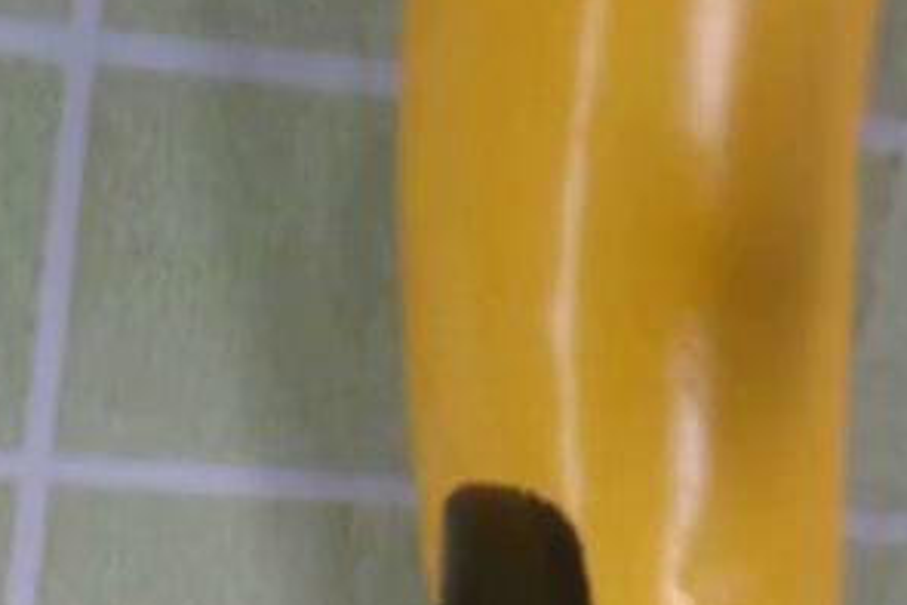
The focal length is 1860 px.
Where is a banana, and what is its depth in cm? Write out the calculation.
Pixel: (674, 109)
Opposite edges: (402, 133), (852, 206)
Size in pixels = √((852 − 402)² + (206 − 133)²) = 456 px
Physical size ≈ 3.8 cm
Depth = focal length × physical size / size in pixels = 1860 × 3.8 / 456 = 15.5 cm
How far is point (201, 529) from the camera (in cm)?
18.8
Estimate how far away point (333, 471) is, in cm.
18.8
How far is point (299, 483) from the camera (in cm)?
18.8
